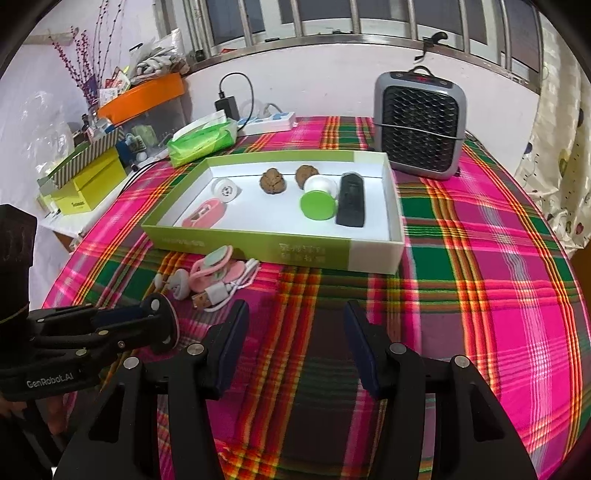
At what distance from the camera does pixel column 320, row 83 appear? (Unit: inches) A rough figure will do. Tell me briefly. Roughly 18 inches.
Is pixel column 341, row 379 less than 10 inches out from the lens? Return a boolean. true
which of pixel column 217, row 168 and pixel column 192, row 384 does the camera see from farther away
Answer in a sentence. That's pixel column 217, row 168.
